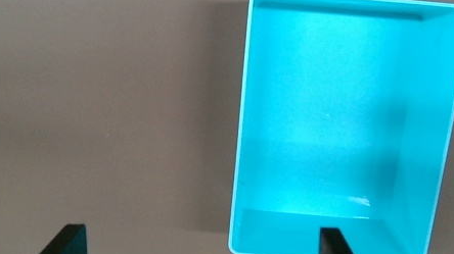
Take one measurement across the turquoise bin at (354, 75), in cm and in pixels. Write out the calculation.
Physical size ≈ 25.9 cm
Edges: (240, 120), (449, 138)
Apparent size = √((449 - 240)² + (138 - 120)²) = 210 px
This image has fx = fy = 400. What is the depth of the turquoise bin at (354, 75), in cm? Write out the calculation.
Distance = focal length · physical size / apparent size = 400 · 25.9 / 210 = 49.3 cm
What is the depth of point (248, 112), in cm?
54.8
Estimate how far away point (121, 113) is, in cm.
55.5
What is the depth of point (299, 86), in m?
0.539
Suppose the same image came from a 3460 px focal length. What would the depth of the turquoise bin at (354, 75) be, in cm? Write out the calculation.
Distance = focal length · physical size / apparent size = 3460 · 25.9 / 210 = 426.7 cm
